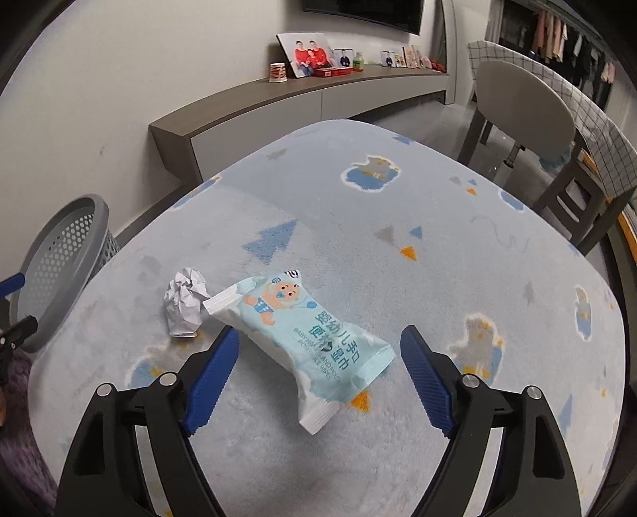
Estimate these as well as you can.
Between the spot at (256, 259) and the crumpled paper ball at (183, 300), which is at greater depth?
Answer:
Probably the spot at (256, 259).
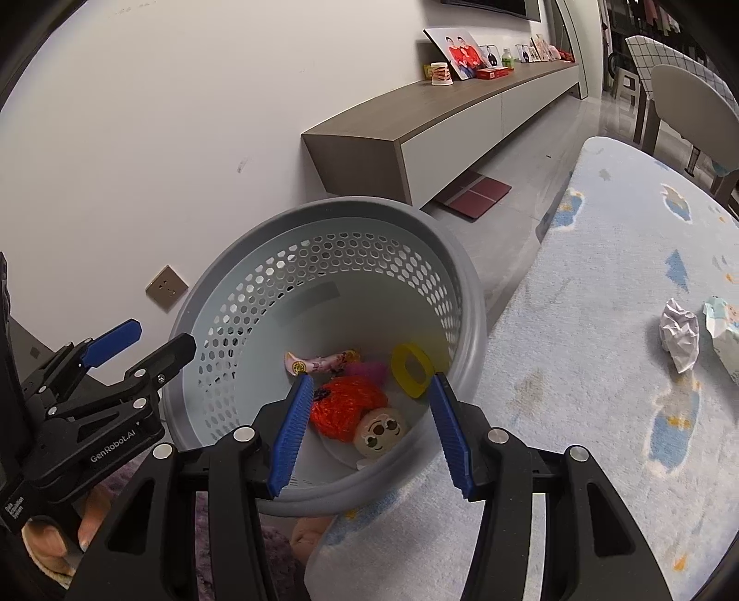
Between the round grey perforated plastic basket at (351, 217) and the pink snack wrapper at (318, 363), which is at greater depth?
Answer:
Probably the pink snack wrapper.
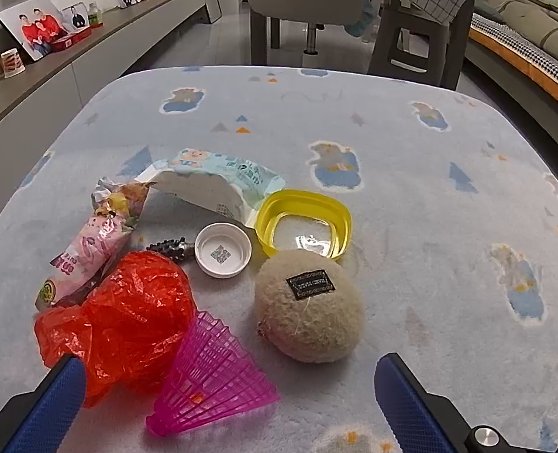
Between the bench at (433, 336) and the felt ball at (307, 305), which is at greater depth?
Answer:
Probably the bench.
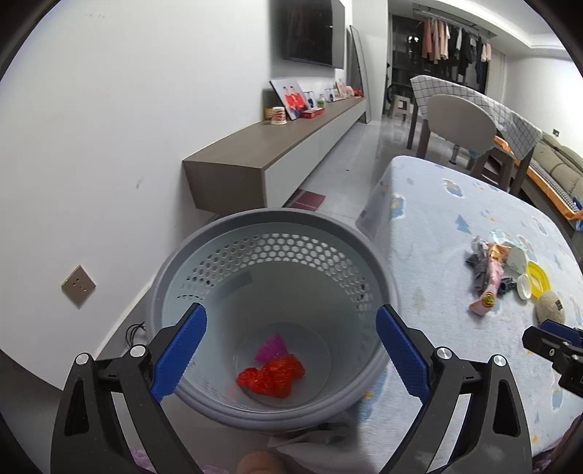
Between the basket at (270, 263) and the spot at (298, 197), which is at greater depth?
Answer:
Probably the spot at (298, 197).
